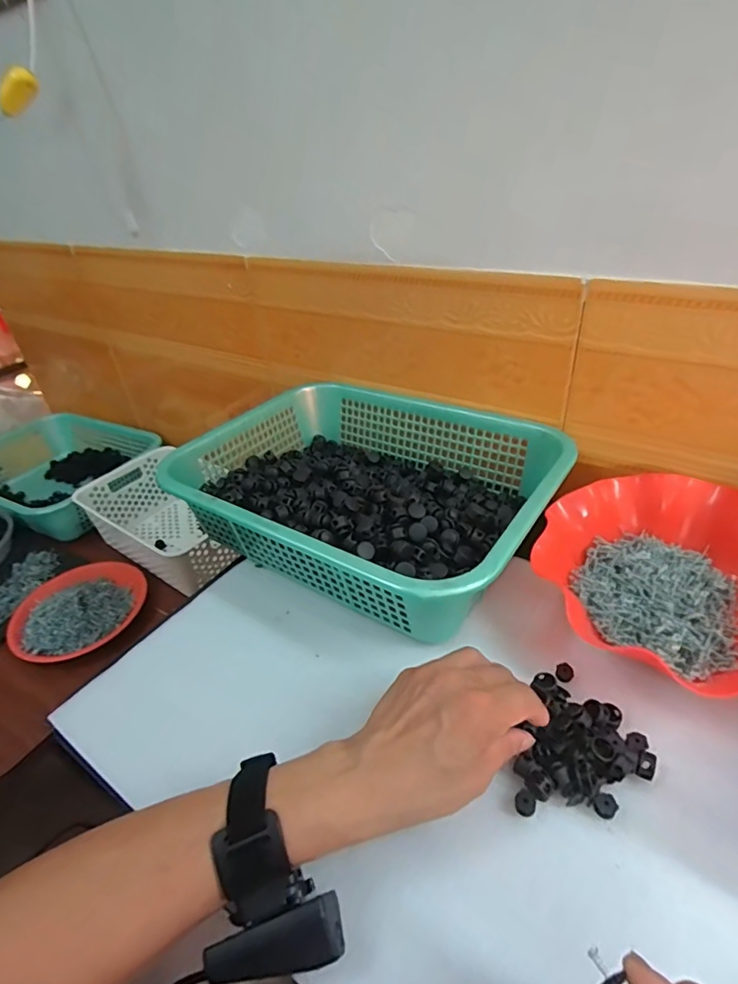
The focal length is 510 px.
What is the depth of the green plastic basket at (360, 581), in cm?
56.4
